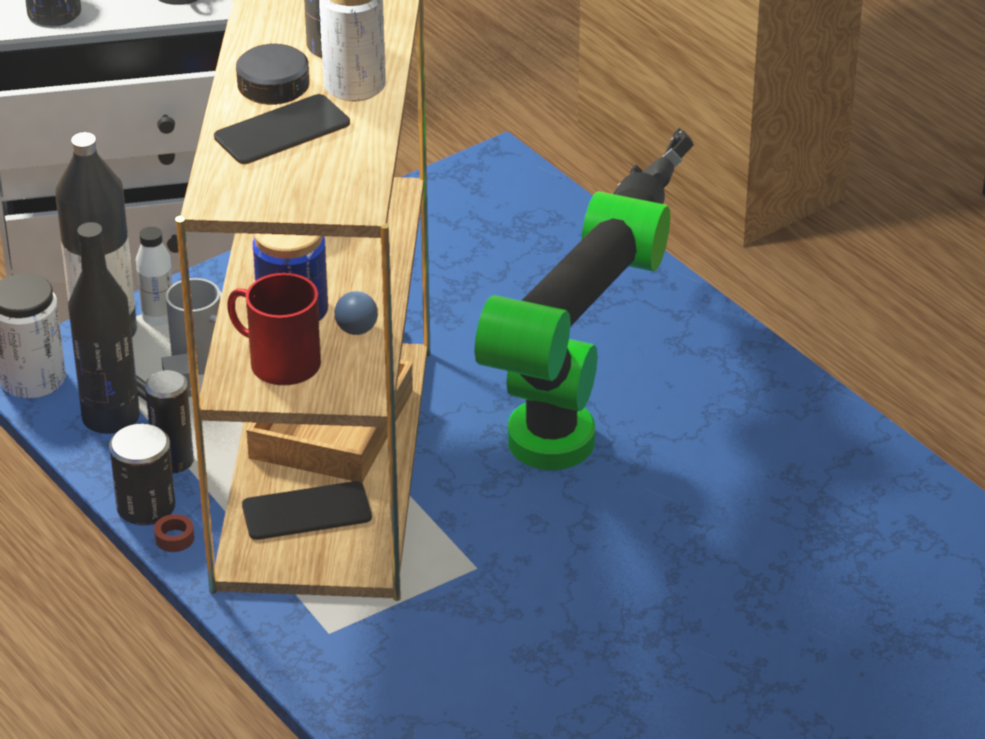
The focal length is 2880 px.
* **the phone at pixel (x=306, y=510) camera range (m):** 3.59
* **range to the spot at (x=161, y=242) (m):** 3.85
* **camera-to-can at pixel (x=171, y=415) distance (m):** 3.61
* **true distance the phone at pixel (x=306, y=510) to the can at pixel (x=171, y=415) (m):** 0.21
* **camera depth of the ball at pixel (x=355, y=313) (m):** 3.40
